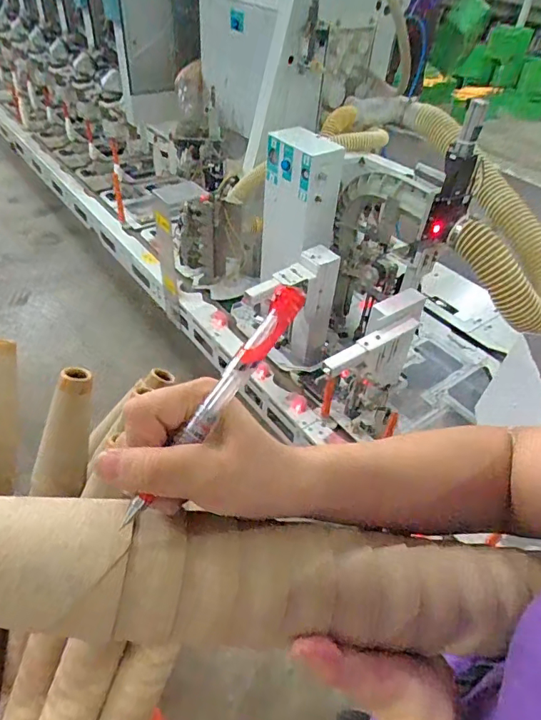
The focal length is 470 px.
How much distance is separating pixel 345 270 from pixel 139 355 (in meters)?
1.103

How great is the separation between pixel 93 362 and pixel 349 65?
63.01 inches

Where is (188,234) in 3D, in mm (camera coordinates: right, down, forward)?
(-320, -489, 1838)

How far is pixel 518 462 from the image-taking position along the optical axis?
0.339 meters

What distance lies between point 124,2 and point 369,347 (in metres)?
2.257

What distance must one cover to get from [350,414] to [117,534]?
1049mm

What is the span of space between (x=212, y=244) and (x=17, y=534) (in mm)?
1599

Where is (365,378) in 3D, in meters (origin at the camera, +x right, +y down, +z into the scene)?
(0.240, 0.046, 1.190)

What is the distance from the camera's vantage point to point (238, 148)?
6.824 ft

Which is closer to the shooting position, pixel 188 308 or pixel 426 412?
pixel 426 412

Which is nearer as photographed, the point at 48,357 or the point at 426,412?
the point at 426,412

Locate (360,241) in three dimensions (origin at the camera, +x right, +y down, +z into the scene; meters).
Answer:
(0.259, -0.344, 1.368)

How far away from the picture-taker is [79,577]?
0.225 m

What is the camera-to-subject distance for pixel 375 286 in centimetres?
140.4

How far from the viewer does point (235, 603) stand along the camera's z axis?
0.811 feet

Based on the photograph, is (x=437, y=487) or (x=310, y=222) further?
(x=310, y=222)

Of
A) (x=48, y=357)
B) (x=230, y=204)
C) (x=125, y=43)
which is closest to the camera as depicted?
(x=230, y=204)

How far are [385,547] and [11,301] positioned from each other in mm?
2379

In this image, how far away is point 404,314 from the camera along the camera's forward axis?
1.165m

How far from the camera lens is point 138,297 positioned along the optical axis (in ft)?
8.563

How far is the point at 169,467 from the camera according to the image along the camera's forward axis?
8.95 inches

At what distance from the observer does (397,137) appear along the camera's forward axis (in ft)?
5.342

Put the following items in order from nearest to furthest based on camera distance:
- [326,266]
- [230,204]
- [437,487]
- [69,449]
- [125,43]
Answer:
[437,487]
[69,449]
[326,266]
[230,204]
[125,43]
